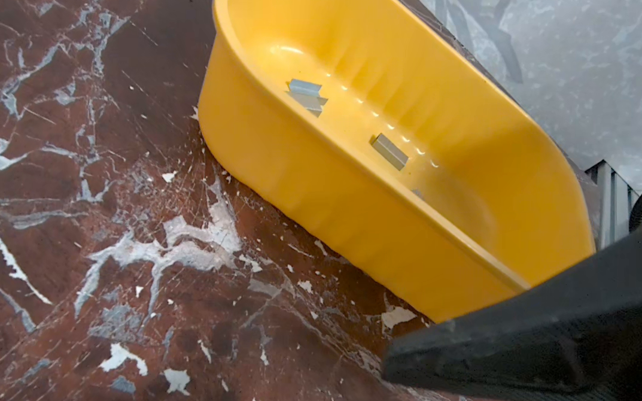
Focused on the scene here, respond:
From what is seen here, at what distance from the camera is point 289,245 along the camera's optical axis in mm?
217

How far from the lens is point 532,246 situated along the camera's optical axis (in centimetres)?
29.8

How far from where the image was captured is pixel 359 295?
0.739ft

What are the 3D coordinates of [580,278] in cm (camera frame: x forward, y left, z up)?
(9.5, -5.6, -1.7)

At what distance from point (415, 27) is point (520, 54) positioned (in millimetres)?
367

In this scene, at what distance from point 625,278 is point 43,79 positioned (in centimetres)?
23.1

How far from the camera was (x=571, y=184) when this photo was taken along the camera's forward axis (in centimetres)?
29.5

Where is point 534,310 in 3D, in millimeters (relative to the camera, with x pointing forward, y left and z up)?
(93, -46, -23)

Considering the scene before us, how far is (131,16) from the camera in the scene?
0.810 feet

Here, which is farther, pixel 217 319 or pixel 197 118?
pixel 197 118

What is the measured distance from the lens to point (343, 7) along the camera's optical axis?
0.945 ft

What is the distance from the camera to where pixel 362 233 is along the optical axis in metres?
0.205

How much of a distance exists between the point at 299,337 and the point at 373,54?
0.654 ft

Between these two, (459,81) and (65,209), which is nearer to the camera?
(65,209)

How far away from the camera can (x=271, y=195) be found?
0.210 metres

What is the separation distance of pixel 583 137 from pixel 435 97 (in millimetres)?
390

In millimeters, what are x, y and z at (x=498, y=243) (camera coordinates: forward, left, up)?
(321, -130, -33)

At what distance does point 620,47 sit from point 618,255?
22.06 inches

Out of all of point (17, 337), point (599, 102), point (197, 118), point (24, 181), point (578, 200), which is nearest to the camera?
point (17, 337)

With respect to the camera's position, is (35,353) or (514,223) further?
(514,223)

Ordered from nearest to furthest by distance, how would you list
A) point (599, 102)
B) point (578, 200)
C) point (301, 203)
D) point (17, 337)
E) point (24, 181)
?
point (17, 337) < point (24, 181) < point (301, 203) < point (578, 200) < point (599, 102)

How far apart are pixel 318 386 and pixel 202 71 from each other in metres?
0.187

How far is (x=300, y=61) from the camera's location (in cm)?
30.7
